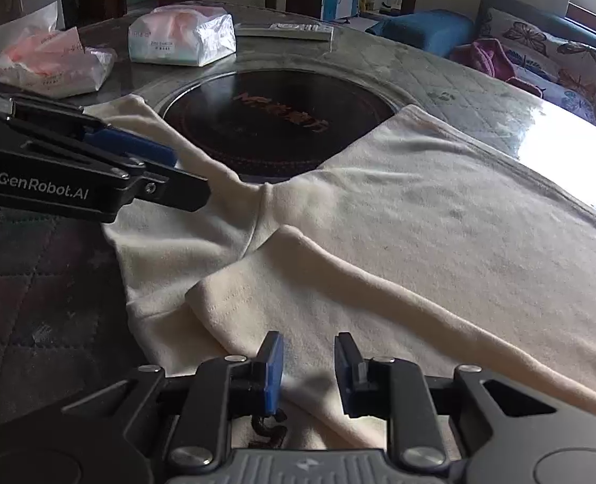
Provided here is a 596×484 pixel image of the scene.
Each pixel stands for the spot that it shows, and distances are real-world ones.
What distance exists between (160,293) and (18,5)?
4093 mm

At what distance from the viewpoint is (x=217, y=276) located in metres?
0.184

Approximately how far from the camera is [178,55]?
1.400ft

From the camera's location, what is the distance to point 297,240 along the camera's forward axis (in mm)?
206

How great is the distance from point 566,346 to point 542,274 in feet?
0.181

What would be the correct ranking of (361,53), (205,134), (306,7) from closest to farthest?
(205,134) < (361,53) < (306,7)

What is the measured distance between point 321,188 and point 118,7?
11.996 feet

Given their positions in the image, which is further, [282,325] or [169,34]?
[169,34]

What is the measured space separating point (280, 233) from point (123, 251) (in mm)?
90

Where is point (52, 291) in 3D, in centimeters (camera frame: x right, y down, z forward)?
(-14.3, 2.8, 19.7)

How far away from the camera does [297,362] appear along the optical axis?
0.169 metres

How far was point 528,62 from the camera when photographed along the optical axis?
1315mm

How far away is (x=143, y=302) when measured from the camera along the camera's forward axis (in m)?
0.184

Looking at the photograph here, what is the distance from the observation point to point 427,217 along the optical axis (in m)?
0.249

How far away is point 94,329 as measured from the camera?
18.2 cm

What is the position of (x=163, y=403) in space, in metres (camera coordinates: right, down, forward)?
(-0.032, 0.039, 0.085)

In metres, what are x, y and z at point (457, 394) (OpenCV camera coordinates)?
(0.040, 0.038, 0.088)

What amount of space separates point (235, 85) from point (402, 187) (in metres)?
0.240

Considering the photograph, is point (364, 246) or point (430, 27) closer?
point (364, 246)

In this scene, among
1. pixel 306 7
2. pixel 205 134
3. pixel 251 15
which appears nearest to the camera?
pixel 205 134

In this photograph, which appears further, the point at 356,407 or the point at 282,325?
the point at 282,325

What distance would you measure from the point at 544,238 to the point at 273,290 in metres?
0.194

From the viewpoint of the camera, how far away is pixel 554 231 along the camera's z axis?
248mm
